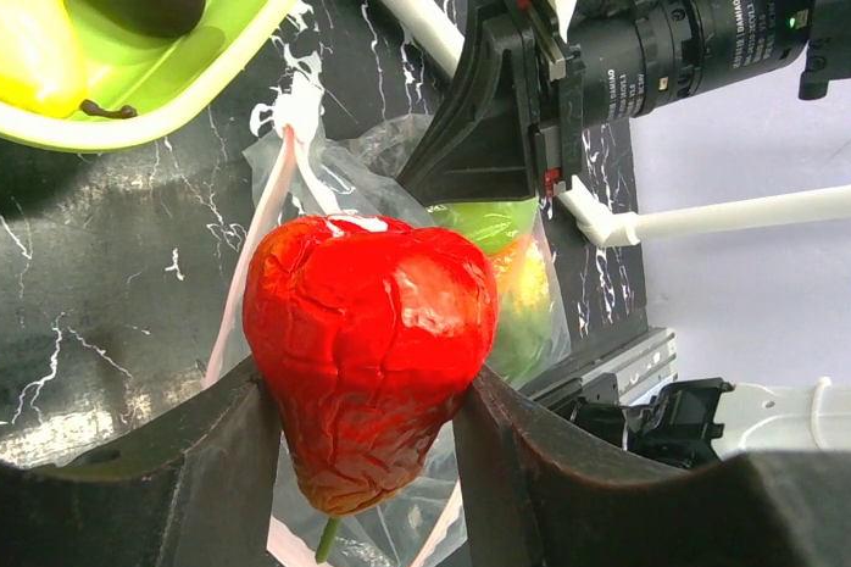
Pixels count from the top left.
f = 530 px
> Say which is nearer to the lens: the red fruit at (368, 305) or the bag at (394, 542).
the red fruit
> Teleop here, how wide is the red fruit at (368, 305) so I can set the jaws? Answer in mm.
That'd be about 53 mm.
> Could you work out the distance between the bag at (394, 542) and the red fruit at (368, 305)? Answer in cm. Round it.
Close to 30 cm.
